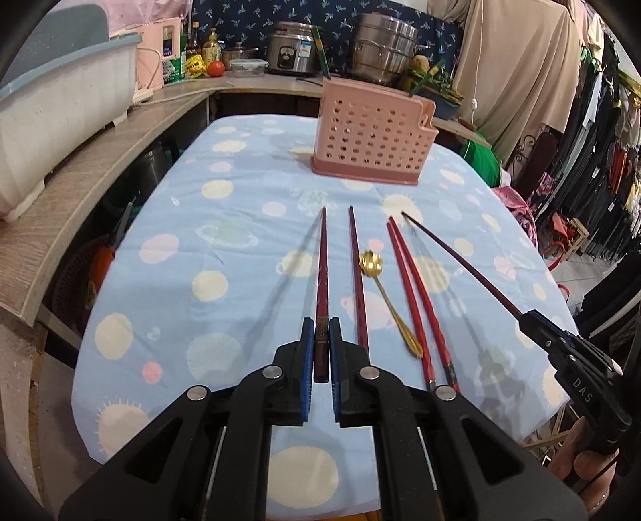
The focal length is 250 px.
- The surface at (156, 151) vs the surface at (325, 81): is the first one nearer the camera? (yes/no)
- no
